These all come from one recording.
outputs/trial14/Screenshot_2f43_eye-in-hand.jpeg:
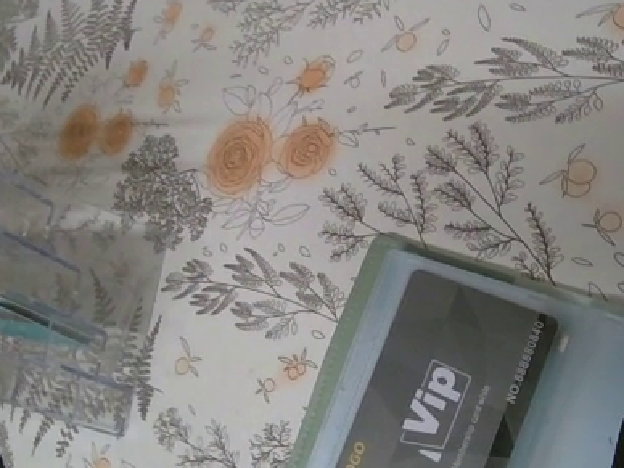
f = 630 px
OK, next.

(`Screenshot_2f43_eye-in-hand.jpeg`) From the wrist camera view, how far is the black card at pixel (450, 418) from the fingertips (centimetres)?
approximately 12.6 cm
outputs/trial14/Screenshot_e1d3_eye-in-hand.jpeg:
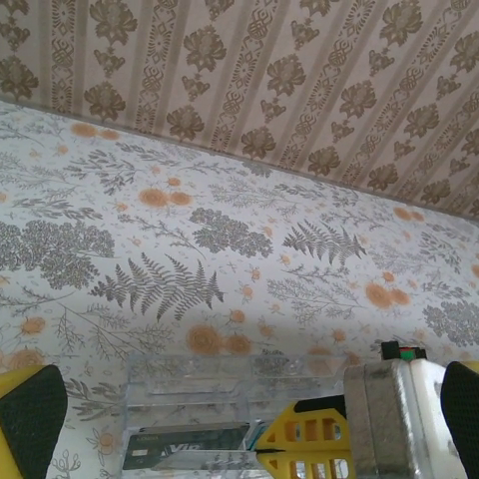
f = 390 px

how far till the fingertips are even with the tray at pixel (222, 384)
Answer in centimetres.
approximately 23.1 cm
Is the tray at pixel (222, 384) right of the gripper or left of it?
left
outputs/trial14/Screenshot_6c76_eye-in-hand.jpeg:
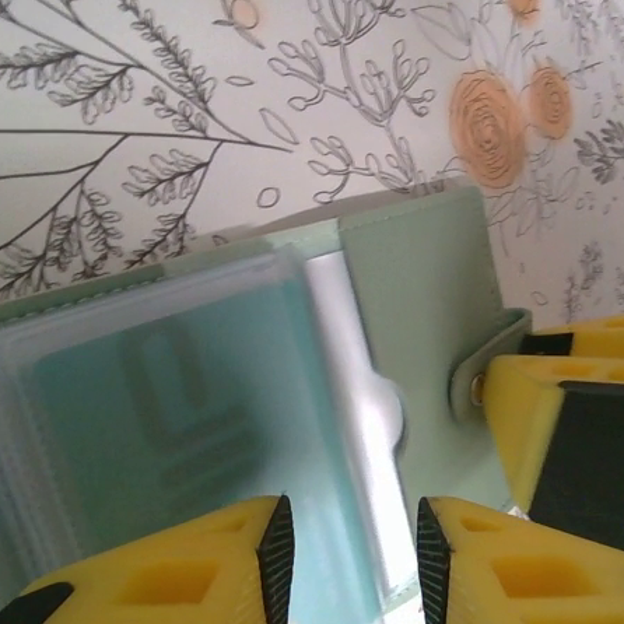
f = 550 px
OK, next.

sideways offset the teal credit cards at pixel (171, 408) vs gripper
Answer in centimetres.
left: 3.6 cm
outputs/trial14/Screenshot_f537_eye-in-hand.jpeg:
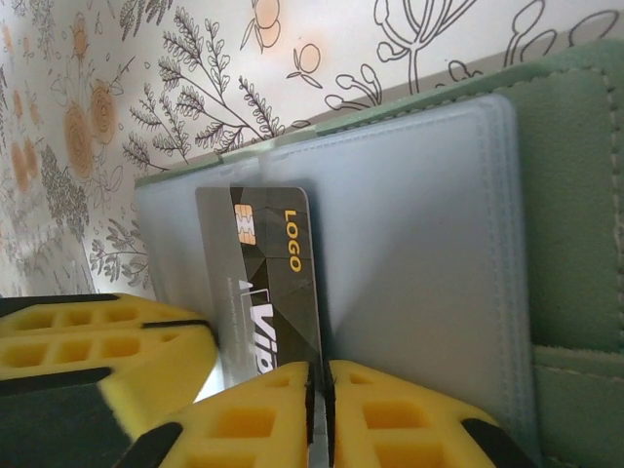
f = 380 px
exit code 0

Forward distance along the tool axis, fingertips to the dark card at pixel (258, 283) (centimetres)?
approximately 2.0 cm
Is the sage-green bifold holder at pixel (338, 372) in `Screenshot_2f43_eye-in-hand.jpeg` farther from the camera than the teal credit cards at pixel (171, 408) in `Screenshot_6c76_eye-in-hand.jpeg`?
yes
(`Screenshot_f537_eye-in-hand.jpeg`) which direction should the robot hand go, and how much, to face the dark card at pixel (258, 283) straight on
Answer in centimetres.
left: 1.6 cm, then up: 1.5 cm
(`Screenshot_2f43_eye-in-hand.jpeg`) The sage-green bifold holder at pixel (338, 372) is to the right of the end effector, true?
yes
